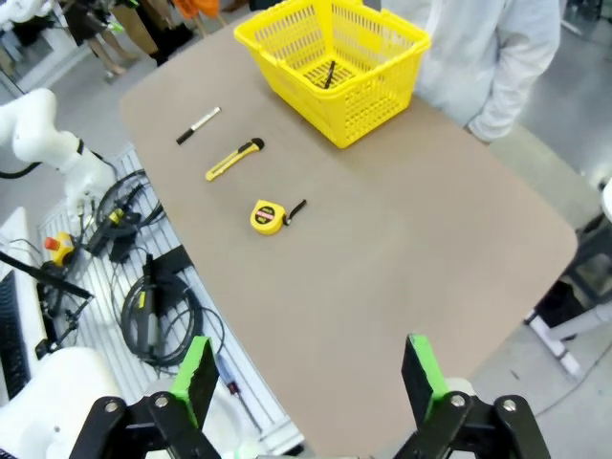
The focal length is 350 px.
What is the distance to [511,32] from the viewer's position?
58.4cm

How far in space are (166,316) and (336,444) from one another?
0.494 m

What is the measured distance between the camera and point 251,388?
65.7 centimetres

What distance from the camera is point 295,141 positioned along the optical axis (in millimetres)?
716

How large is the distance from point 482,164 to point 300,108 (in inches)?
15.18

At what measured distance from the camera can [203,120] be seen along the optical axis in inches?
31.46

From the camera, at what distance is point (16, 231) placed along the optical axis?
92.8cm

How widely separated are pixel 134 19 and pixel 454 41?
7.953 feet

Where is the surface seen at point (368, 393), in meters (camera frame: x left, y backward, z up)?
(-0.095, -0.483, -0.237)

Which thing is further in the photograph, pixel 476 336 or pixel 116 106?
pixel 116 106

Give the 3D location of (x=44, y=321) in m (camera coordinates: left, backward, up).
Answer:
(0.779, -0.804, -0.253)

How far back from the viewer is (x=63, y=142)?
30.06 inches

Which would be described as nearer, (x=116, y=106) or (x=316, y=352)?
(x=316, y=352)

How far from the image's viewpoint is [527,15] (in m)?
0.520

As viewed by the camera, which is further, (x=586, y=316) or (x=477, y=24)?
(x=586, y=316)

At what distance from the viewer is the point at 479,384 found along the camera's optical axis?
120.8cm

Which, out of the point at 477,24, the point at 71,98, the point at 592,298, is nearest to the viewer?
the point at 477,24

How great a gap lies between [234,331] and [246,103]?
54.1cm

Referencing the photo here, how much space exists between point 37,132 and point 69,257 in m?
0.388

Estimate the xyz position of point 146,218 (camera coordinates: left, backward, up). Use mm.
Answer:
(424, -860, 49)

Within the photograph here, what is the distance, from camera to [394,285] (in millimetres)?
547

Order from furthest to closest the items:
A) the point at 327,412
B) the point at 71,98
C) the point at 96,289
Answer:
1. the point at 71,98
2. the point at 96,289
3. the point at 327,412

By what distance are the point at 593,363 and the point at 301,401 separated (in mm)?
1456
